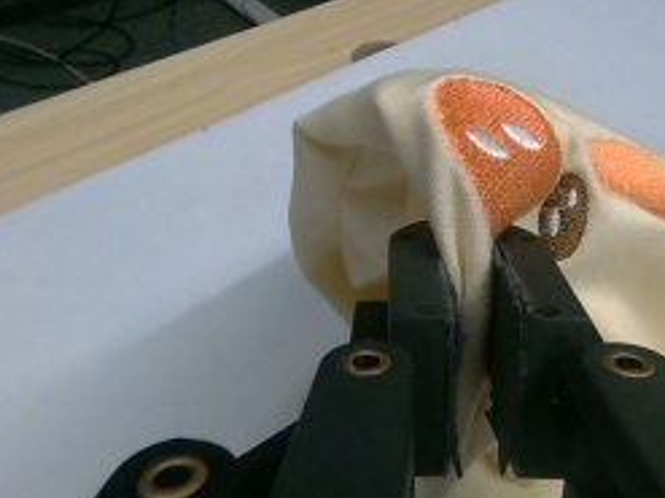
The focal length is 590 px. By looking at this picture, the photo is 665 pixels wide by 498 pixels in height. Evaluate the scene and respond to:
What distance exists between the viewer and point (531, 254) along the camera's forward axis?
88 mm

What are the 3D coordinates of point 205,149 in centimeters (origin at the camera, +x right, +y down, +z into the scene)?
(-6.2, -5.0, 30.3)

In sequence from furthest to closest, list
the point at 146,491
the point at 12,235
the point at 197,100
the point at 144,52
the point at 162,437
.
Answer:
1. the point at 144,52
2. the point at 197,100
3. the point at 12,235
4. the point at 162,437
5. the point at 146,491

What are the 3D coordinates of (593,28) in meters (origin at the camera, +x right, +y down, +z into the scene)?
(0.191, -0.162, 0.403)

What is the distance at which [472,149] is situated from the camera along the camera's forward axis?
8.8 centimetres

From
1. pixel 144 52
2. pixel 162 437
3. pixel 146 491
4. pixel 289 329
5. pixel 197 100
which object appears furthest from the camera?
pixel 144 52

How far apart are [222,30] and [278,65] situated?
1.358 metres

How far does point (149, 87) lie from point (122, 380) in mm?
210

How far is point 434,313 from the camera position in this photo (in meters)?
0.080

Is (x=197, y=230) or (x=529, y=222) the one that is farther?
(x=197, y=230)

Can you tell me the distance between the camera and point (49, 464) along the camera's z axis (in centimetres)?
20.4

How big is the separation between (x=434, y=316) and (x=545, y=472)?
0.029m

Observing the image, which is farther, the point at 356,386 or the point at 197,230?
the point at 197,230

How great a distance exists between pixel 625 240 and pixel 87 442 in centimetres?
18.6

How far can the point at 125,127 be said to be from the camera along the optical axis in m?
0.344

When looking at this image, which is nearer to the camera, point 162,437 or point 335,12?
point 162,437

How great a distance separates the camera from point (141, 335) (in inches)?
9.22

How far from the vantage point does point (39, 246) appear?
0.261 meters

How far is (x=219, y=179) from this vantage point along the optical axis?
0.290 m

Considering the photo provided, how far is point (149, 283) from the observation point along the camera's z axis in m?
0.249

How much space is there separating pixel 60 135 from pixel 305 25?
7.26 inches

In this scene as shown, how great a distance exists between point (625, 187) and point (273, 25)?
371 mm

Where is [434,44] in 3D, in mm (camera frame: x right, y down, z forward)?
(68, -135, 377)
